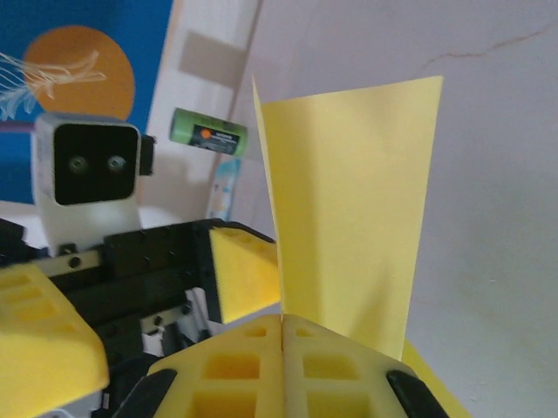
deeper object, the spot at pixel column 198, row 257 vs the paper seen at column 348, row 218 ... The spot at pixel column 198, row 257
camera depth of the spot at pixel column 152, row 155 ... 19.8 centimeters
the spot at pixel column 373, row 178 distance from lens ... 12.5 centimeters
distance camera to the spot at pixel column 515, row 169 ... 18.1 centimeters
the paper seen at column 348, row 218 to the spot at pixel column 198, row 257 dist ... 12.2 centimeters
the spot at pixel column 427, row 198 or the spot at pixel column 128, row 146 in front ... The spot at pixel column 128, row 146
